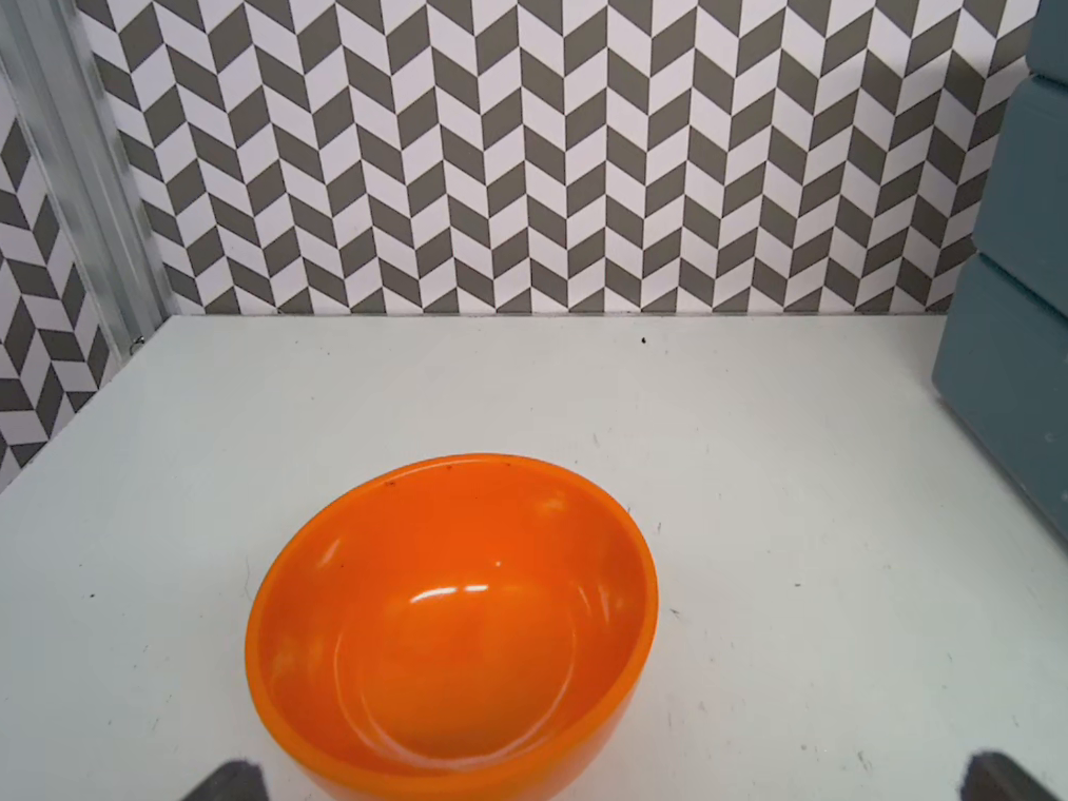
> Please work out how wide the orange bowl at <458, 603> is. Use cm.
11.7 cm
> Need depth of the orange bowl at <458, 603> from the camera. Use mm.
265 mm
